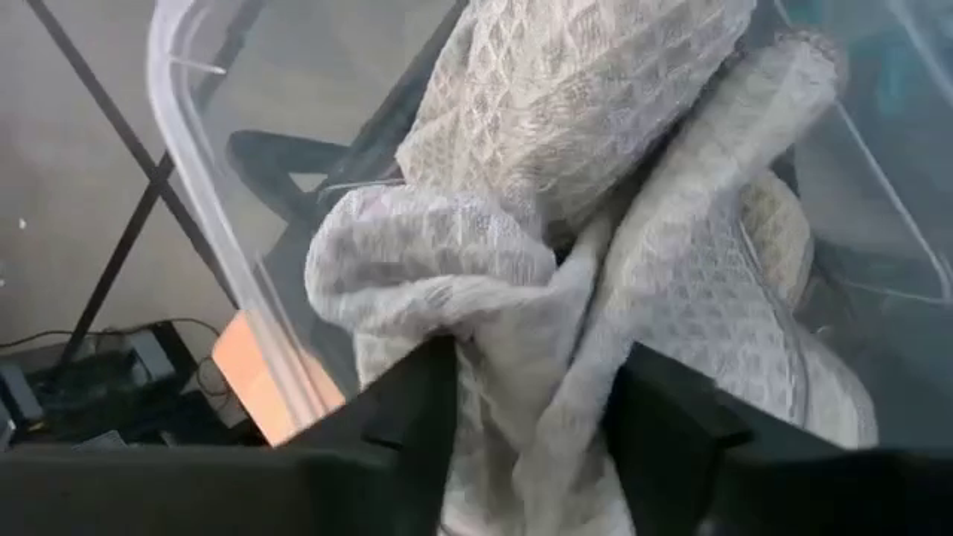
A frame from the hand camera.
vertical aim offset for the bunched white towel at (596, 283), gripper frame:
0.8 inches up
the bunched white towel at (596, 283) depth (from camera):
3.8 inches
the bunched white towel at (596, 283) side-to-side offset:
0.5 inches right
